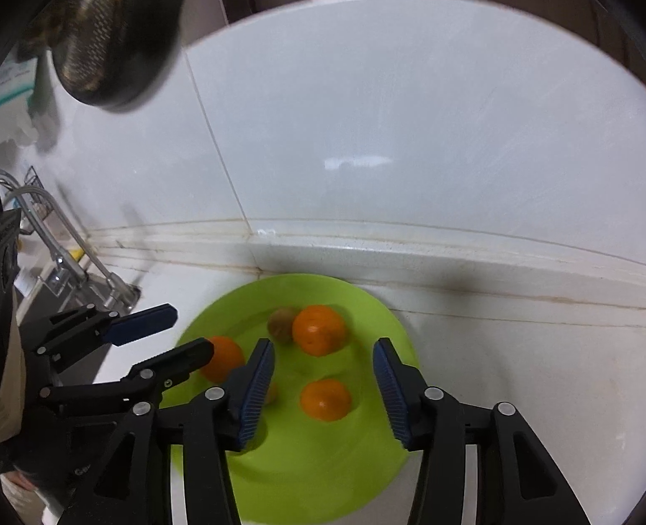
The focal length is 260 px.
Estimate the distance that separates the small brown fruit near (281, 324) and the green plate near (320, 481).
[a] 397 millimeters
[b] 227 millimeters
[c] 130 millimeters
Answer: c
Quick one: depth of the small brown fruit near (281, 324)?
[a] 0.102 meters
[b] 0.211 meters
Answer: b
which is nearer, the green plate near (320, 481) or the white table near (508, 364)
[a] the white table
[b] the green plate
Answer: b
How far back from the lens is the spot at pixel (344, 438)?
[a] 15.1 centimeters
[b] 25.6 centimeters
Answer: a
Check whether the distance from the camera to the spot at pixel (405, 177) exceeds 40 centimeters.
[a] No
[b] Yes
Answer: a
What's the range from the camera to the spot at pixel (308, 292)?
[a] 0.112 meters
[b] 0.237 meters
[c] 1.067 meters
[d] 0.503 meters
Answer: b
